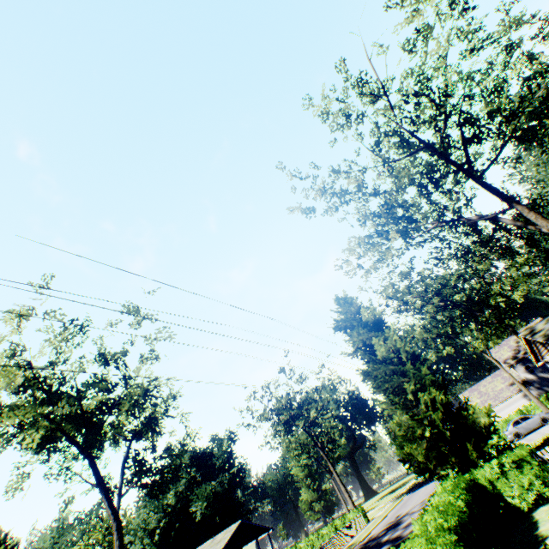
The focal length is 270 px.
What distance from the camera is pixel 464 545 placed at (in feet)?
23.0

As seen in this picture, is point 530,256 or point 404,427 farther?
point 530,256

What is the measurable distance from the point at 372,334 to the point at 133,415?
21.1 meters

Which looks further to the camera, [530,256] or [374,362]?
[530,256]

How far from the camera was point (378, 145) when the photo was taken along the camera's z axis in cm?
1633

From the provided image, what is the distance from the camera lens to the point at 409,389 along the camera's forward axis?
62.6 feet

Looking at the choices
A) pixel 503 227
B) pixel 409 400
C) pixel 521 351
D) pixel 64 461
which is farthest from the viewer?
pixel 521 351

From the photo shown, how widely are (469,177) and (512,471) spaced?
15222 mm

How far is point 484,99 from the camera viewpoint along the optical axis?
1678cm

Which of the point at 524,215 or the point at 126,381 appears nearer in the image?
the point at 524,215

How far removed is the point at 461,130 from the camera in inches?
677

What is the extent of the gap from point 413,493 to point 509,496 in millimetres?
33126

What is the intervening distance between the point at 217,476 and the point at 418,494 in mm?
36129

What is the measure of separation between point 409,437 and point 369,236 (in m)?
14.7

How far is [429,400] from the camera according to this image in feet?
60.8

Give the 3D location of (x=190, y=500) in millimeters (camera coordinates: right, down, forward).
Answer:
(-16372, 43797, 53188)

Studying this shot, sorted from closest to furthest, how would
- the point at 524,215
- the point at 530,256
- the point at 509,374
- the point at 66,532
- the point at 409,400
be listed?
the point at 524,215 < the point at 409,400 < the point at 509,374 < the point at 530,256 < the point at 66,532

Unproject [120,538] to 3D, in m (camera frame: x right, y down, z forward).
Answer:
(-9.76, 16.71, 17.39)

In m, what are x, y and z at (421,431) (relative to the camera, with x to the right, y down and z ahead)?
(9.78, 10.47, 18.25)

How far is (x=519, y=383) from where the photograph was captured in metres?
35.9

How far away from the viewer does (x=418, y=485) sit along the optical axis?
4294 cm

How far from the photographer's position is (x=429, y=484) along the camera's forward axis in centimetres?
3706

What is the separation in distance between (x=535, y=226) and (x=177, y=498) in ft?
205
